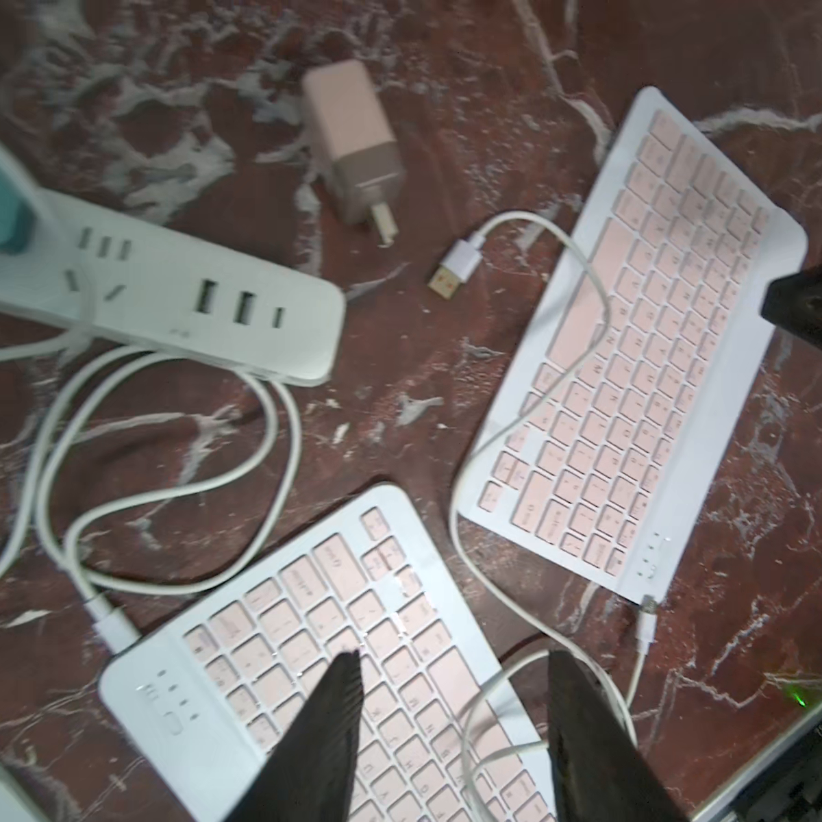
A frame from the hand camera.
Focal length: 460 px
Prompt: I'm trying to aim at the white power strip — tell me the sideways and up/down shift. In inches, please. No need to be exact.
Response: 5in left, 2in up

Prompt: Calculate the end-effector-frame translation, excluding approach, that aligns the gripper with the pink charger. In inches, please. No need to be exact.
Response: 1in left, 4in up

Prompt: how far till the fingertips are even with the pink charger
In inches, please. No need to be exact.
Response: 6in

